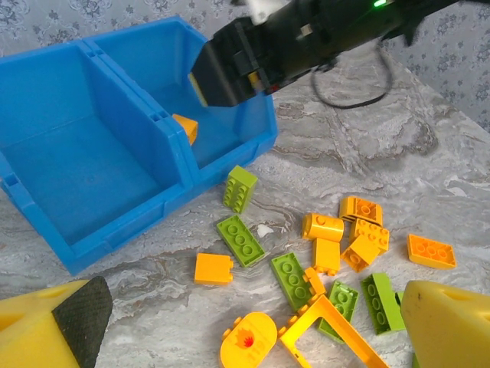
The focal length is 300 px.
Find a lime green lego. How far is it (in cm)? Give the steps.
Location: (240, 183)
Edge pixels: (226, 185), (252, 194)
Size in the image = √((252 - 226)² + (194 - 185)²) = 28 px
Physical size ≈ 3.5 cm
Depth = focal length × physical size / size in the image = 300 × 3.5 / 28 = 37.5 cm
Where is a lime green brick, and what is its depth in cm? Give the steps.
Location: (383, 308)
Edge pixels: (367, 308), (396, 299)
Size in the image = √((396 - 367)² + (308 - 299)²) = 30 px
Physical size ≈ 3.7 cm
Depth = focal length × physical size / size in the image = 300 × 3.7 / 30 = 37.0 cm
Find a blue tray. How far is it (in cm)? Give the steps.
Location: (99, 162)
Edge pixels: (71, 42), (177, 207)
Size in the image = √((177 - 71)² + (207 - 42)²) = 196 px
Physical size ≈ 24.6 cm
Depth = focal length × physical size / size in the image = 300 × 24.6 / 196 = 37.7 cm
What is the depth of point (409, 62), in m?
0.81
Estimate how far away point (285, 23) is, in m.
0.24
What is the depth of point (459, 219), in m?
0.48
